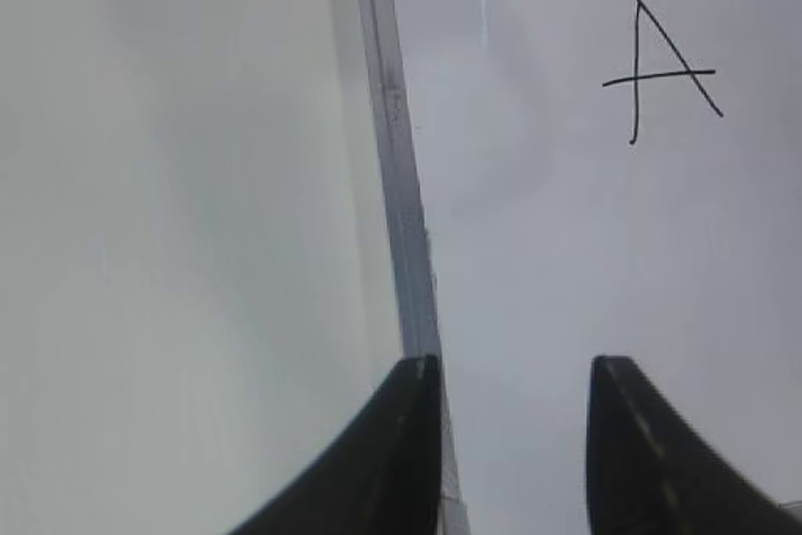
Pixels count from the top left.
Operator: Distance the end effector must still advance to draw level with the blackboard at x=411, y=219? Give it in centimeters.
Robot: 24.8cm
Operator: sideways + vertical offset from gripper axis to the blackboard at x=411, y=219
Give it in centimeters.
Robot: 5.0cm left; 6.2cm down
